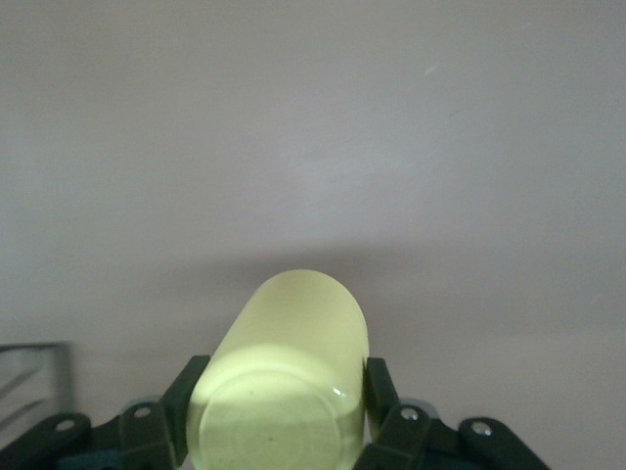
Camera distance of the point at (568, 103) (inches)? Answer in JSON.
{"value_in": 13.1}
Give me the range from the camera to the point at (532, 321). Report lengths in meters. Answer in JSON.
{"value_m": 0.348}
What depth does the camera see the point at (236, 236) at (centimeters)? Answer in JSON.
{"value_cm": 35.1}
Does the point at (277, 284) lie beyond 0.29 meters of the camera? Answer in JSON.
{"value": false}
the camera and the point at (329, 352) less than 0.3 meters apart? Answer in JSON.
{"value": true}
